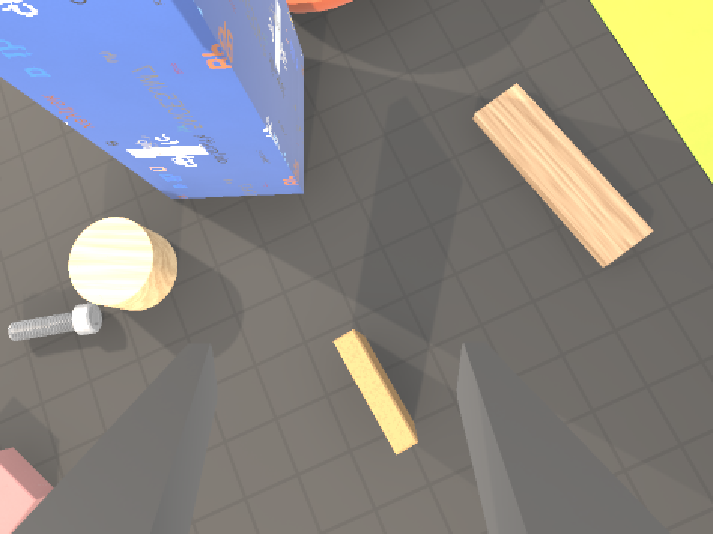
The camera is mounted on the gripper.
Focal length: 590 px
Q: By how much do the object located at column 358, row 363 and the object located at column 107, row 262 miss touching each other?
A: 4 in
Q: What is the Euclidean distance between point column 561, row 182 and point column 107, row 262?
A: 9 in
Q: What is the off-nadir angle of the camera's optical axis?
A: 10 deg
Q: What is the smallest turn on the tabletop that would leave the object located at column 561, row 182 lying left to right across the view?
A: 54 deg
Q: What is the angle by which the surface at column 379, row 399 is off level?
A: 0 deg
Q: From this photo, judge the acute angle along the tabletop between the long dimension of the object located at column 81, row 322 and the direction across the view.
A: 10 deg
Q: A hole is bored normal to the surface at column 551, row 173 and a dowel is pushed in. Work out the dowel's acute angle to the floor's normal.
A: 0 deg
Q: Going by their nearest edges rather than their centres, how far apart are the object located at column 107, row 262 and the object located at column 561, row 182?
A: 7 in
